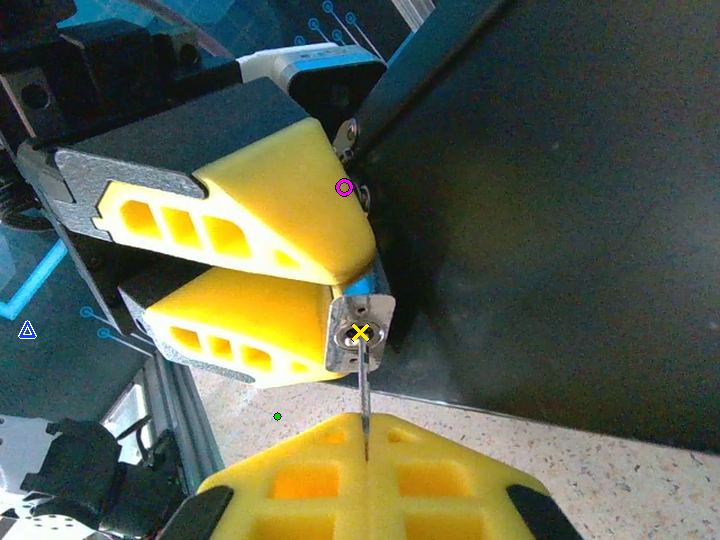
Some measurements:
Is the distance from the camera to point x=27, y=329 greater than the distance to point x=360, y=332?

yep

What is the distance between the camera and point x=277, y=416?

approx. 44.0 cm

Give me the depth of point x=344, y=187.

approx. 10.2 cm

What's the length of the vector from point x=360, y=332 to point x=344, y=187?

approx. 3.4 cm

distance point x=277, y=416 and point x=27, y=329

approx. 45.5 cm

